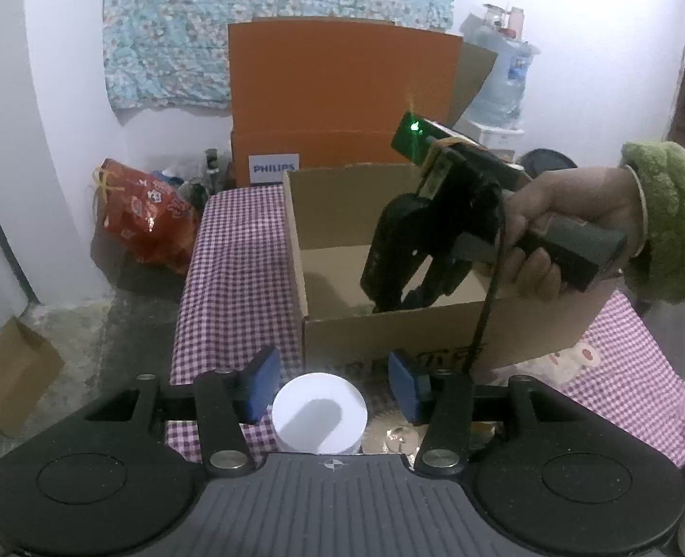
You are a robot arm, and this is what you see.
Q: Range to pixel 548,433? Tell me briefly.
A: About 6.4 centimetres from the camera.
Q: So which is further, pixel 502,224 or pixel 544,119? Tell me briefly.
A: That would be pixel 544,119.
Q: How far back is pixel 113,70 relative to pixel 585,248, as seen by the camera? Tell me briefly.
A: Estimated 74.6 centimetres.
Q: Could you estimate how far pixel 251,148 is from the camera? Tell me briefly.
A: It's about 61.3 centimetres away.
